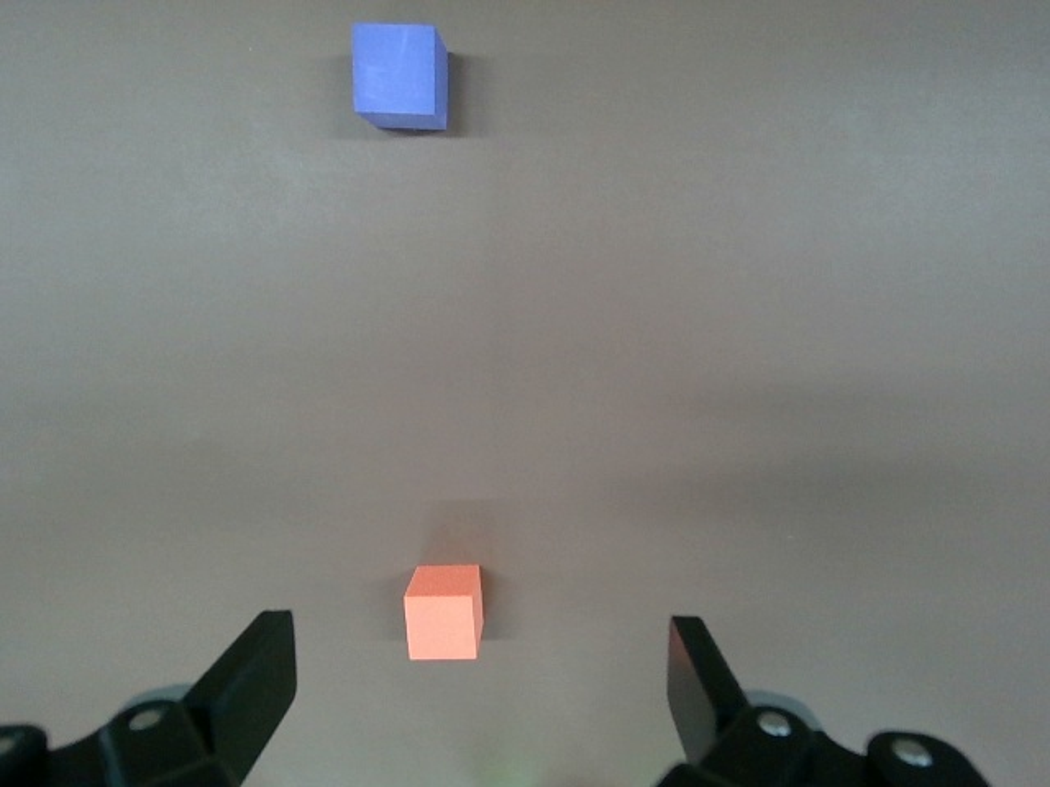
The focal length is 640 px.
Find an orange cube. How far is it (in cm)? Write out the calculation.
Location: (445, 612)
Endpoints: (443, 564), (443, 659)
Apparent size = 659 - 564 = 95 px
Physical size ~ 8.3 cm
Depth = focal length * physical size / apparent size = 640 * 8.3 / 95 = 55.9 cm
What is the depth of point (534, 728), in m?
0.634
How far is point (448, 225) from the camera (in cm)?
53.0
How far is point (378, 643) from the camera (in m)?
0.617
